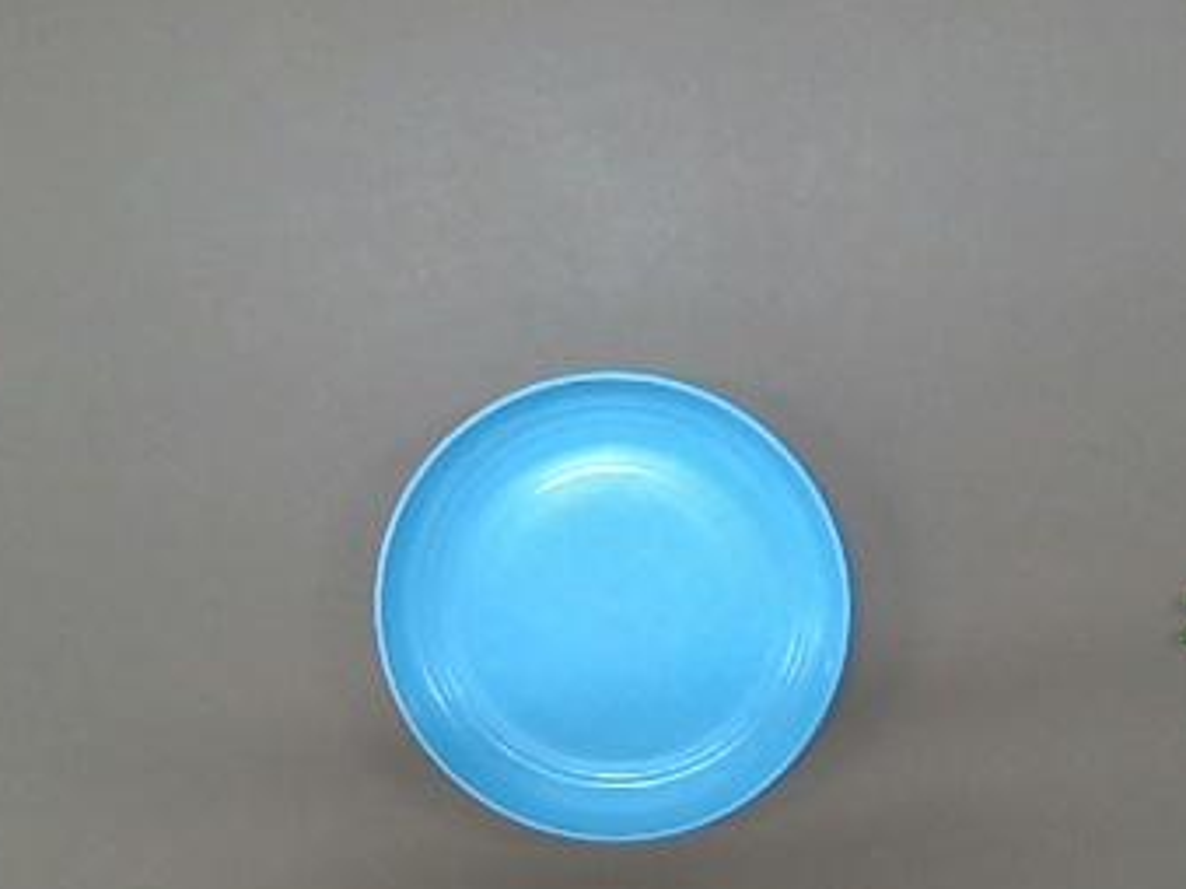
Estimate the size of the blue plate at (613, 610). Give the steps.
Physical size ≈ 19.8 cm
Edges: (376, 607), (851, 607)
Size in the image = 851 - 376 = 475 px
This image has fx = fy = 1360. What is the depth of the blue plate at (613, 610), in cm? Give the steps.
Depth = focal length * physical size / size in the image = 1360 * 19.8 / 475 = 56.7 cm
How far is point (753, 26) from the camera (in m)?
0.557
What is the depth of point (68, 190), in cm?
57.1
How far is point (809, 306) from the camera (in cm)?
57.1
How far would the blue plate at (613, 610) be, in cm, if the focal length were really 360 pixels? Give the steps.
Depth = focal length * physical size / size in the image = 360 * 19.8 / 475 = 15.0 cm
